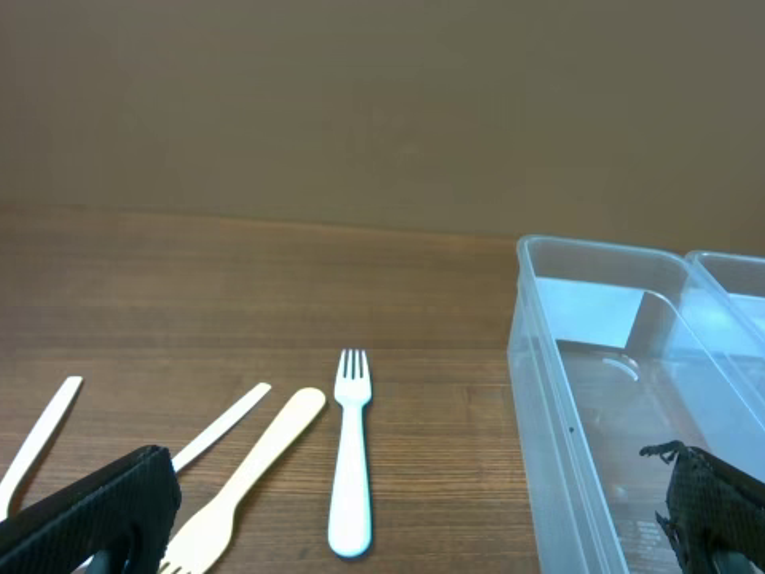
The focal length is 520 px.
Image up/down needed from the gripper axis for the white fork at (351, 495): down
left/right shift for the white fork at (351, 495): 4.1 cm to the left
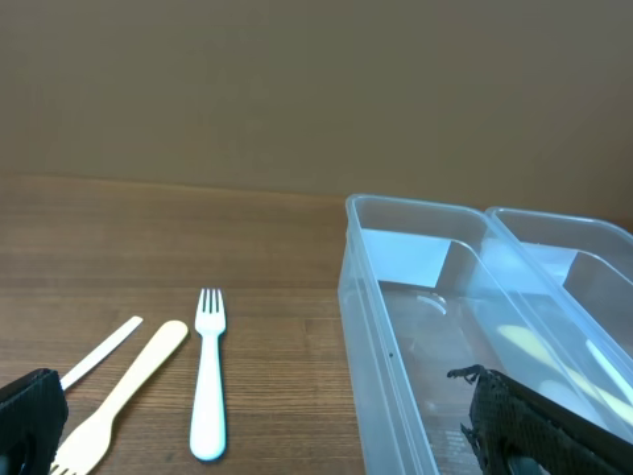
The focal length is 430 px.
Image up/down needed from the gripper axis for the white fork at (209, 403): down
left/right shift for the white fork at (209, 403): 4.2 cm to the left
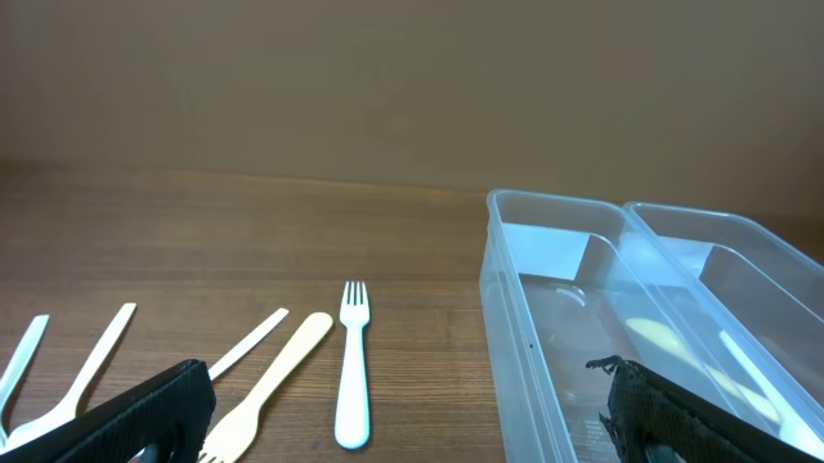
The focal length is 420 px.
Image up/down needed from the gripper axis for the white fork at (353, 392): down
left/right shift for the white fork at (353, 392): 4.2 cm to the left
